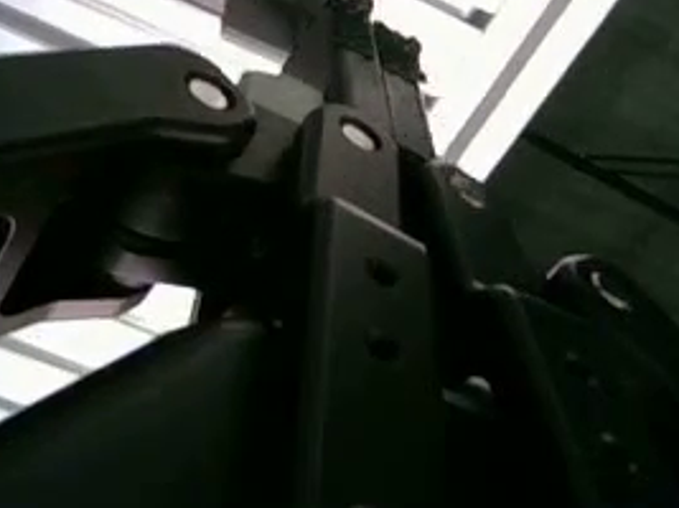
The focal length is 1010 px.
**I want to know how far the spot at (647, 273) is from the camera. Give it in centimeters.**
150.0 cm.

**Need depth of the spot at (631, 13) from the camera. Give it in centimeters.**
126.1 cm.

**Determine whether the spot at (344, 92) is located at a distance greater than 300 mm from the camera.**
No.

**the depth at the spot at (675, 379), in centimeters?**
11.1 cm.

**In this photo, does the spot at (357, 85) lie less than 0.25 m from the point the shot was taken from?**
Yes.

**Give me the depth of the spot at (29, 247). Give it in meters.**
0.100 m.

